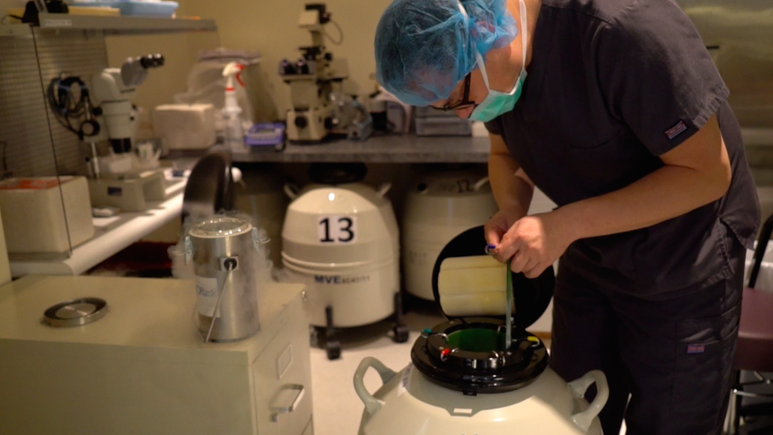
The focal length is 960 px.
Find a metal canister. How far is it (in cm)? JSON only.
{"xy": [225, 276], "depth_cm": 188.6}
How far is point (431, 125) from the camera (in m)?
3.49
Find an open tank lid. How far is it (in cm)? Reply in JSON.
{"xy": [478, 259], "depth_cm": 186.8}
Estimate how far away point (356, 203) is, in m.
3.23
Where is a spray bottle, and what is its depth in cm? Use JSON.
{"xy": [233, 109], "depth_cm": 346.5}
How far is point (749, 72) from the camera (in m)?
3.38
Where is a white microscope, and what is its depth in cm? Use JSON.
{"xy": [119, 134], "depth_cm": 261.2}
